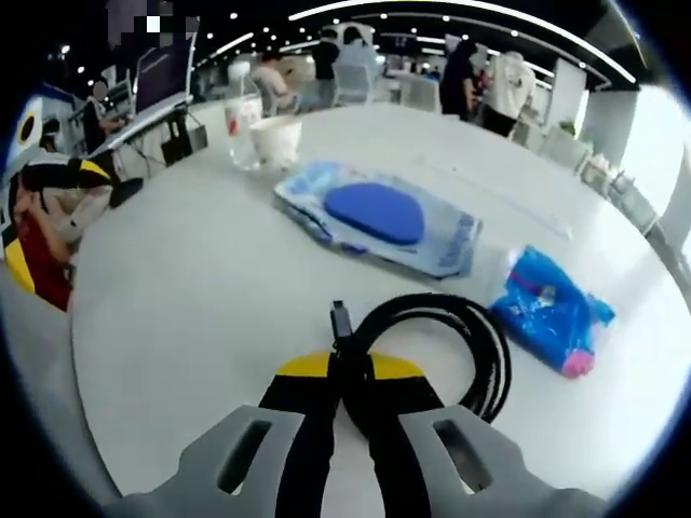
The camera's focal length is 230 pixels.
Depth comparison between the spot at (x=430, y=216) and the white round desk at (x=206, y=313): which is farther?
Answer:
the spot at (x=430, y=216)
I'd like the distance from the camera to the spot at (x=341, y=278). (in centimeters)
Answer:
17.7 centimeters
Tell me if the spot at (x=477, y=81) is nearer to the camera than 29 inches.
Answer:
no
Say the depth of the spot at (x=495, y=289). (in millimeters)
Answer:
170 millimeters
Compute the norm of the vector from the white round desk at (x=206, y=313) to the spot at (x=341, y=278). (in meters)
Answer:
0.111 meters
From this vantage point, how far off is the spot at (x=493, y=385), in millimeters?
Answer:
109 millimeters
